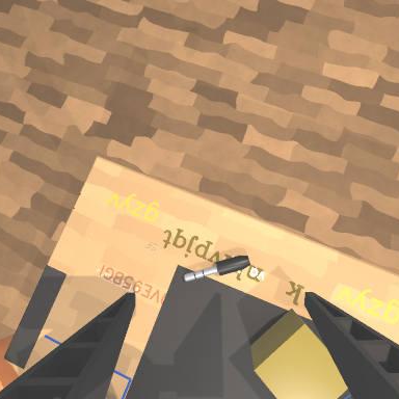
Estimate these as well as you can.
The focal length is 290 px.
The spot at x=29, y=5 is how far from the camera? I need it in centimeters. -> 120.2 cm, roughly.
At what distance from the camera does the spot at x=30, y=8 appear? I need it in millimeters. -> The spot at x=30, y=8 sits about 1199 mm away.
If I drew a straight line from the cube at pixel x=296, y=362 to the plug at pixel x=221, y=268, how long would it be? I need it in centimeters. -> Around 8.5 cm, point to point.
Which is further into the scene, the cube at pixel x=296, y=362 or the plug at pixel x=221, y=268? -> The plug is farther.
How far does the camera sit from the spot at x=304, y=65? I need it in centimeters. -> 101.4 cm.
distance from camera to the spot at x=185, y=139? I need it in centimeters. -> Looks like 103.0 cm.
